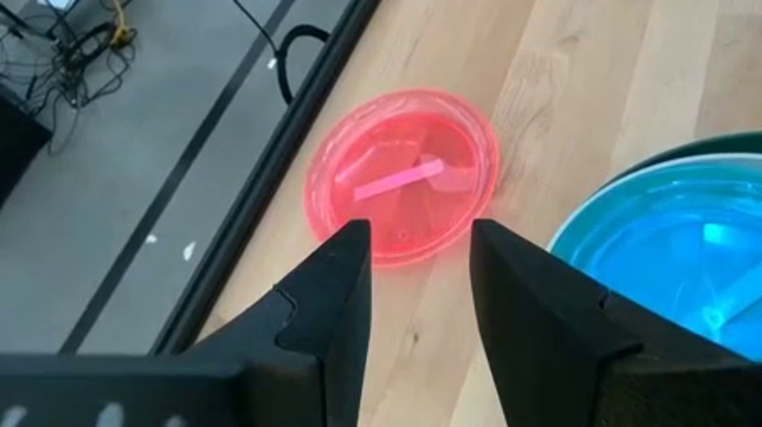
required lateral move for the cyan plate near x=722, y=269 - right
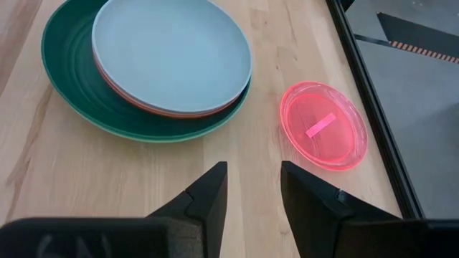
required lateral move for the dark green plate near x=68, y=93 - left
